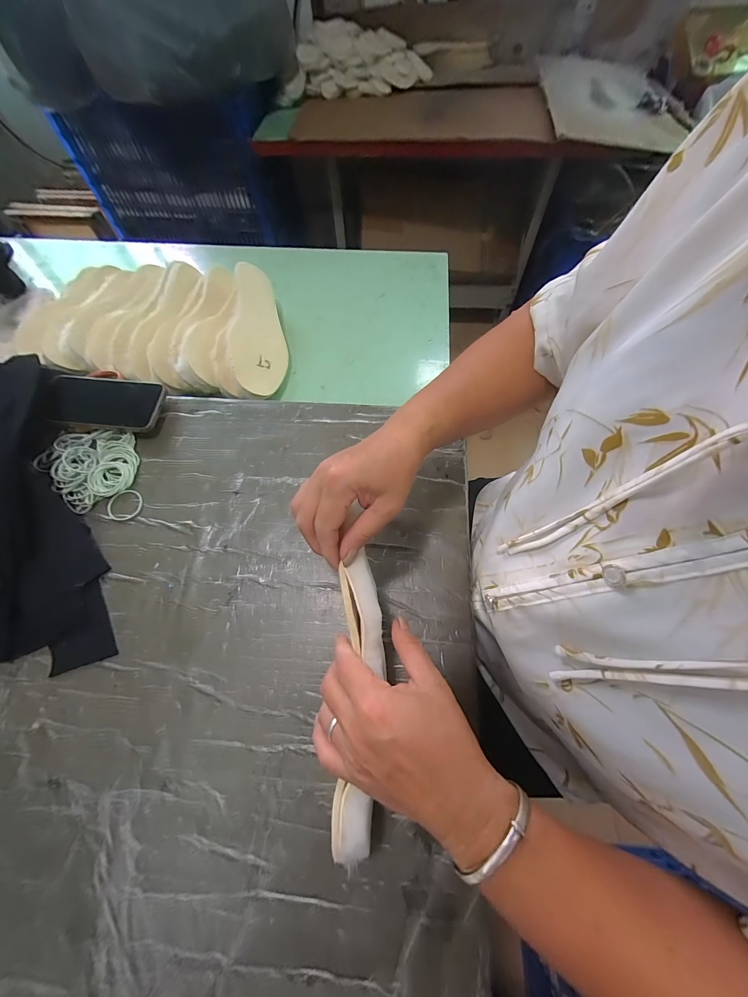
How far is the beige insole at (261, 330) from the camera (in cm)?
55.1
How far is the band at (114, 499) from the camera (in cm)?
41.9
